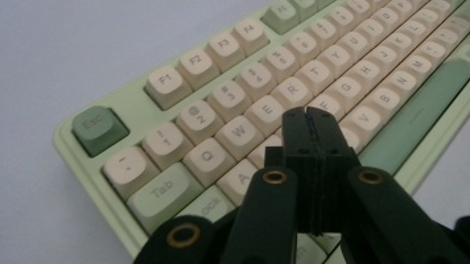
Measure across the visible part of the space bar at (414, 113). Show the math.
Real size ~ 1.7 cm
Edge pixels: (404, 104), (429, 128)
Size in the image = sqrt((429 - 404)**2 + (128 - 104)**2) = 35 px
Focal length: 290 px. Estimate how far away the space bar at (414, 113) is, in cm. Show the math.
Distance = focal length * real size / size in the image = 290 * 1.7 / 35 = 14.1 cm
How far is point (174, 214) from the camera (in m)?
0.117
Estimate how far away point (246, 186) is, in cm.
12.1
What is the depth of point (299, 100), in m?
0.150
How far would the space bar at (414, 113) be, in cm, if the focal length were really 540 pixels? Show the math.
Distance = focal length * real size / size in the image = 540 * 1.7 / 35 = 26.2 cm
